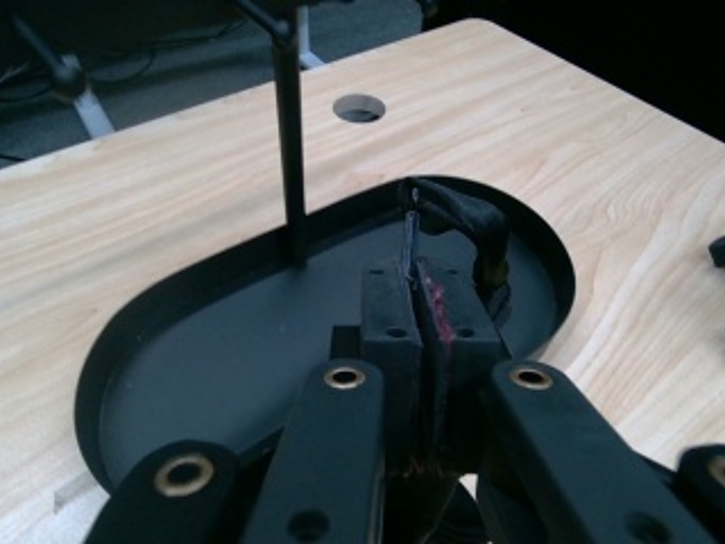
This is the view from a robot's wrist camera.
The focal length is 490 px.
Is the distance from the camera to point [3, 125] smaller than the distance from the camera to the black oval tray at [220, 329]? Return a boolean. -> False
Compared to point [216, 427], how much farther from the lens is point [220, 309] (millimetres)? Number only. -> 46
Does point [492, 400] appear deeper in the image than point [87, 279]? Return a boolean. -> False
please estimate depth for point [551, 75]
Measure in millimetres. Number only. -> 515
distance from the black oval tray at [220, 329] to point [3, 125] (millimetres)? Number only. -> 1526
